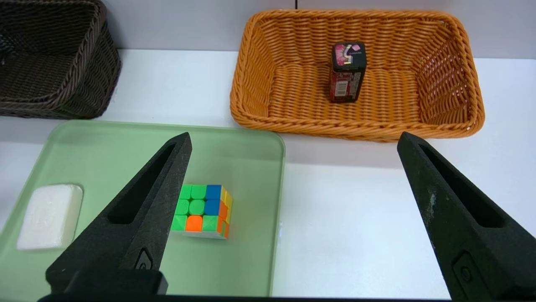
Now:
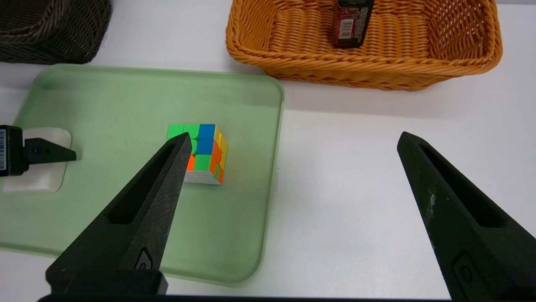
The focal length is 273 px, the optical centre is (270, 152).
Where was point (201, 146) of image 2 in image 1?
[209, 206]
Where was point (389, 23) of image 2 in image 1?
[381, 78]
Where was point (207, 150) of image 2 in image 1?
[214, 211]
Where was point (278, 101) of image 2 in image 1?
[280, 154]
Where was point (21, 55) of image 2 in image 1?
[38, 114]
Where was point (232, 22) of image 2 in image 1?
[236, 87]
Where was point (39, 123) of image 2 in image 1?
[52, 180]
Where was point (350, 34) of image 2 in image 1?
[345, 92]
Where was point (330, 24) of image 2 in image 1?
[326, 80]
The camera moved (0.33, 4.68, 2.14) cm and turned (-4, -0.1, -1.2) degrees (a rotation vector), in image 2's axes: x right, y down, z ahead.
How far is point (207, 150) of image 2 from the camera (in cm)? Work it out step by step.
Match in image 1: (214, 211)
Lens distortion: small
Without the rotation = (214, 211) rotated by (4, 0.1, 1.2) degrees = (214, 190)
Parallax in y = 190 − 150 = 40 px
Pixels from centre = 190 − 152 = 38 px
Depth = (focal length × move down − pixels from centre × move ahead) / parallax = (273 × 4.68 − 38 × 2.14) / 40 = (1277.64 − 81.32) / 40 = 1196.32 / 40 = 29.9 cm
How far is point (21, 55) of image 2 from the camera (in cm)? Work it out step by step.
Match in image 1: (38, 114)
Lens distortion: small
Without the rotation = (38, 114) rotated by (4, 0.1, 1.2) degrees = (37, 89)
Parallax in y = 89 − 55 = 34 px
Pixels from centre = 89 − 152 = -63 px
Depth = (focal length × move down − pixels from centre × move ahead) / parallax = (273 × 4.68 − (-63) × 2.14) / 34 = (1277.64 − (-134.82)) / 34 = 1412.46 / 34 = 41.5 cm
